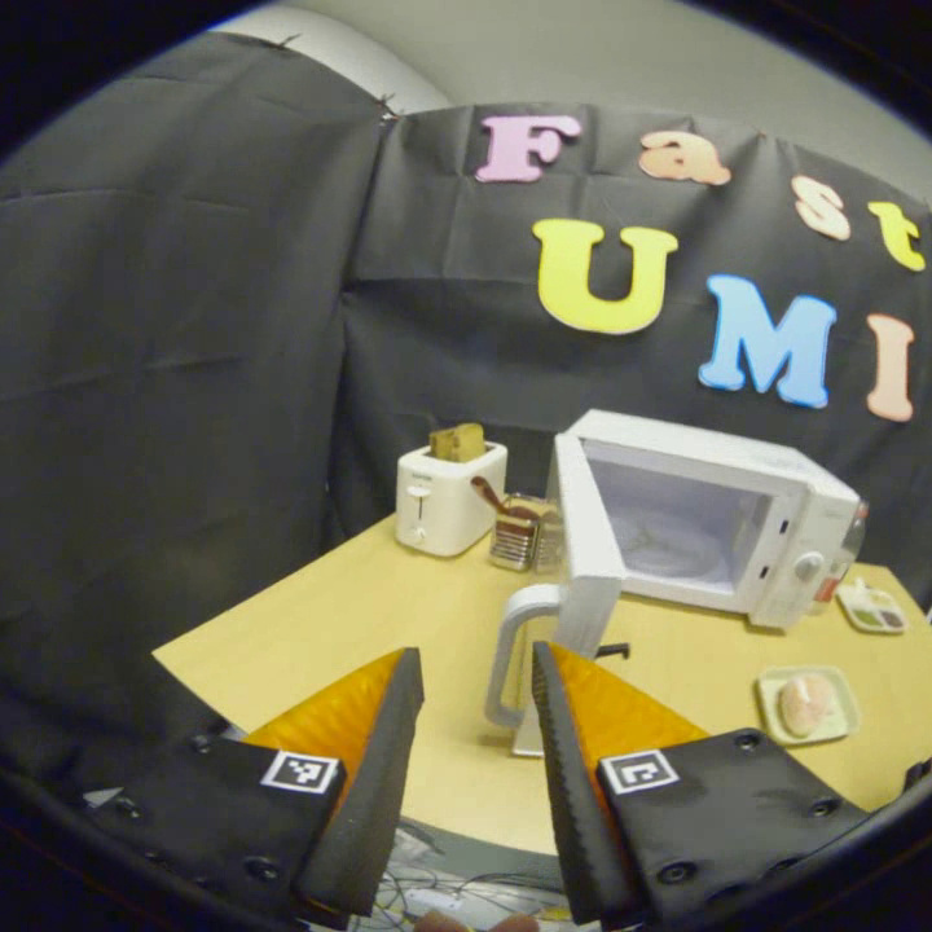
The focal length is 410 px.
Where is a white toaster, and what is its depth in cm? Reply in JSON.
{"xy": [444, 513], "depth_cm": 66.0}
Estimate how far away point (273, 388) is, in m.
0.838
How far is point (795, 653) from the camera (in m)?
0.439
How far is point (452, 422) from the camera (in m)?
1.039
